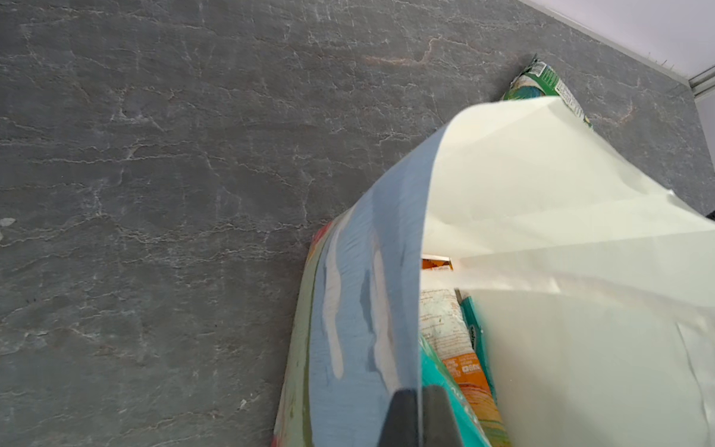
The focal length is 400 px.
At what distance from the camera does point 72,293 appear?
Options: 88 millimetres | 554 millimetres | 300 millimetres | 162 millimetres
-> 300 millimetres
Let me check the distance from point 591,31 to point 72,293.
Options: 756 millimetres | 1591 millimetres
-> 756 millimetres
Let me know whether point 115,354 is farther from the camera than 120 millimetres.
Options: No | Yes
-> Yes
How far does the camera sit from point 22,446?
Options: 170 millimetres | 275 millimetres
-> 275 millimetres
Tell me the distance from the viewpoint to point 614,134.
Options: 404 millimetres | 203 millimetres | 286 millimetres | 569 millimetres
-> 569 millimetres
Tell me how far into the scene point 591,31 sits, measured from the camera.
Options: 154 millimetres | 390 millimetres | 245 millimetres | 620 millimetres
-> 620 millimetres
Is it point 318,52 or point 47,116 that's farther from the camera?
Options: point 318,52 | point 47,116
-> point 318,52
